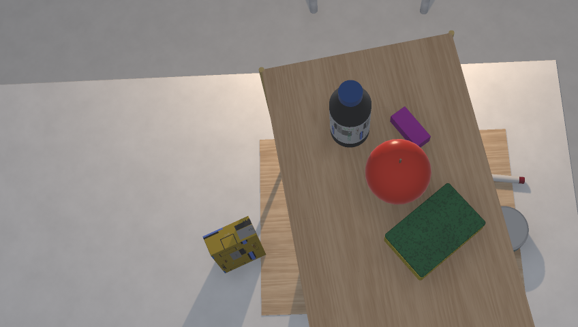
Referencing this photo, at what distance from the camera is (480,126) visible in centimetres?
148.5

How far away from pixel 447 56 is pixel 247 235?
45.3 centimetres

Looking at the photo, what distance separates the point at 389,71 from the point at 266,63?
1.556m

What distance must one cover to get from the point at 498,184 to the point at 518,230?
106 millimetres

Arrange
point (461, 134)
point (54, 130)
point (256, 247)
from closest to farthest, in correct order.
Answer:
point (461, 134)
point (256, 247)
point (54, 130)

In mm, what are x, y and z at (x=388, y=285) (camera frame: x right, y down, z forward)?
(127, 155, 966)

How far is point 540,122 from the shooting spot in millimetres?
1479

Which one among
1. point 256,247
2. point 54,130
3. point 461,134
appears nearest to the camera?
point 461,134

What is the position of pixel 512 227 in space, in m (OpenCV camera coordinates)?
(0.408, 0.117, 1.380)

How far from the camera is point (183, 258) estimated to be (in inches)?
56.74

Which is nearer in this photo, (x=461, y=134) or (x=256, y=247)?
(x=461, y=134)

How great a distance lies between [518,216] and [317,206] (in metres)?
0.540

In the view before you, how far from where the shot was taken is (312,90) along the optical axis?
1060 mm

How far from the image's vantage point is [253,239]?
129.6 centimetres

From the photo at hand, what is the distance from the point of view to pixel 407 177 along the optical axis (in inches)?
36.75

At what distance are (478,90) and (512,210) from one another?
0.263 meters

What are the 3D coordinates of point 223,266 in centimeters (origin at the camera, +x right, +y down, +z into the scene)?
(-11.9, 18.7, 137.3)

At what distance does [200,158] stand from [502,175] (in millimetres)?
587

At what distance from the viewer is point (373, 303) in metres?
0.960

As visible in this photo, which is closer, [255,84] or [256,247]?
[256,247]

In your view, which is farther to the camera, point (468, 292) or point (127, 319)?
point (127, 319)

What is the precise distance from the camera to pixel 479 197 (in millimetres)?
994

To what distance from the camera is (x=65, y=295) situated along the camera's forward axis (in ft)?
4.706
